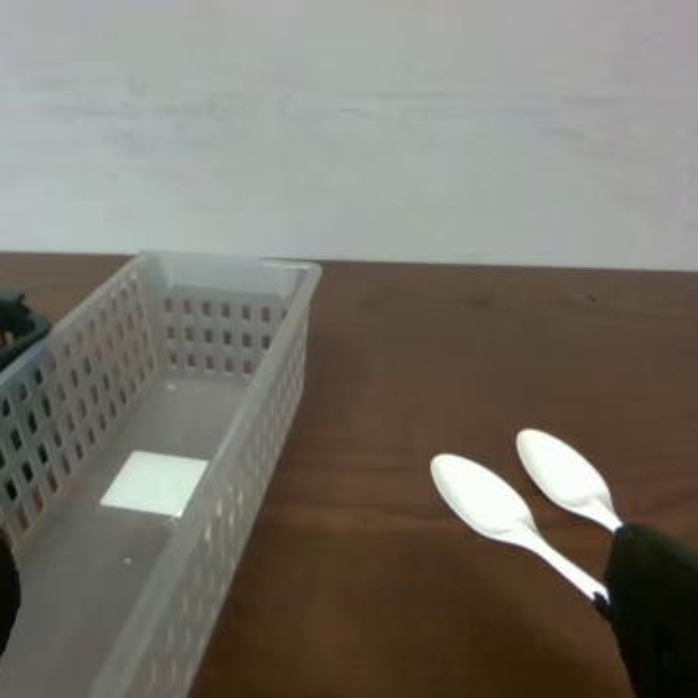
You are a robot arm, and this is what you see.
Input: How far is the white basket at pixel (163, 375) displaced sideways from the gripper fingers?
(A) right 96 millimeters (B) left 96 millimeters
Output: (B)
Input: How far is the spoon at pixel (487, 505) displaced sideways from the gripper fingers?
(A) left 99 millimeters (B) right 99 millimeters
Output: (B)
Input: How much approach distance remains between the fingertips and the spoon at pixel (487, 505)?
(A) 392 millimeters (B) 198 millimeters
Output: (B)
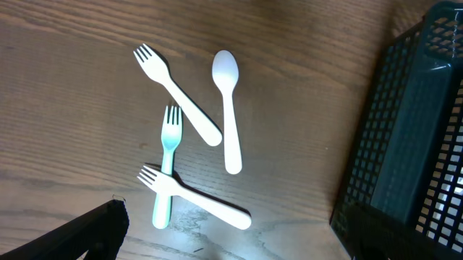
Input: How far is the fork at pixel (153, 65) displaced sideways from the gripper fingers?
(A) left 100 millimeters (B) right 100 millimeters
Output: (A)
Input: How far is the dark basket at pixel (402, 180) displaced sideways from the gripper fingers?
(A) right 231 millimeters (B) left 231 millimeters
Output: (A)
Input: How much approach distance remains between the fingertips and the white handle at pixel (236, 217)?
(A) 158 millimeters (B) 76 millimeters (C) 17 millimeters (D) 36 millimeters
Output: (A)
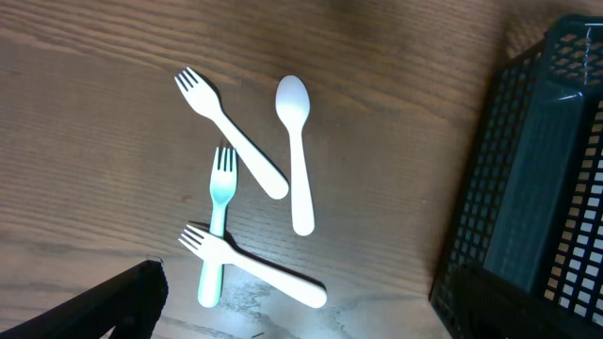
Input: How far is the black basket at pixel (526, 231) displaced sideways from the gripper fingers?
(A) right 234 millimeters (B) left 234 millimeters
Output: (A)
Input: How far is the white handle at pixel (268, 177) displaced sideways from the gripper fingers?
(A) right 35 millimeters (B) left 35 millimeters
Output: (B)
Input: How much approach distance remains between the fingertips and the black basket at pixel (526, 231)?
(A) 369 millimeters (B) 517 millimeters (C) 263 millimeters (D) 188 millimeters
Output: (D)
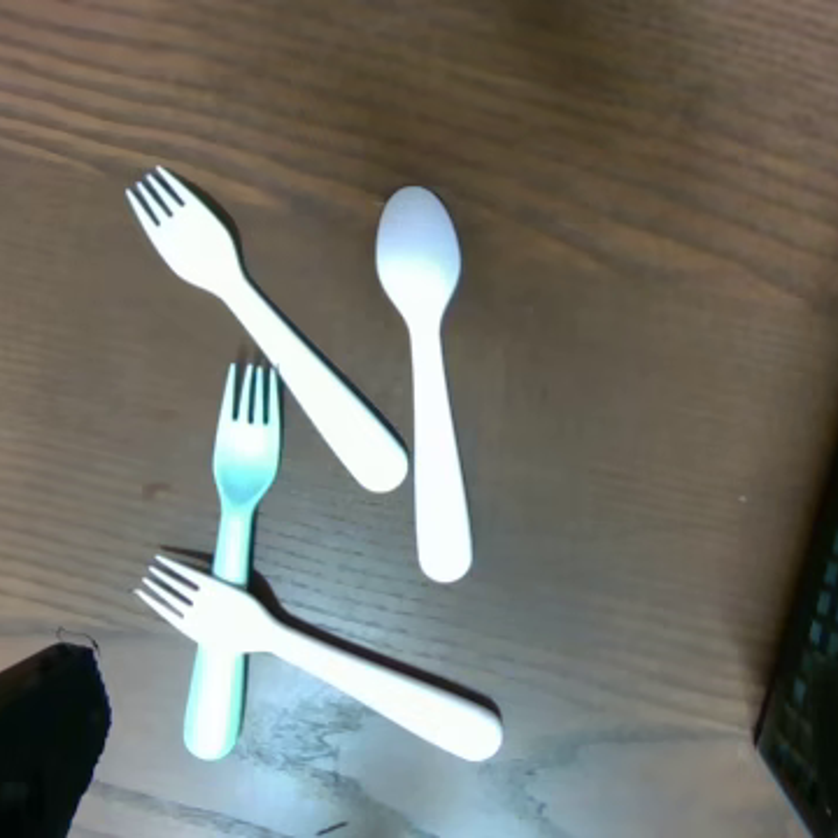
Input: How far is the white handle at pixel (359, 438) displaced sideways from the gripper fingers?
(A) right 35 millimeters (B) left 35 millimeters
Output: (B)
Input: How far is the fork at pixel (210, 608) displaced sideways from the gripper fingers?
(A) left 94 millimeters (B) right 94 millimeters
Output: (A)
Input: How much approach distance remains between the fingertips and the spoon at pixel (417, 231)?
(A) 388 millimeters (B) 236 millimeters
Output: (B)
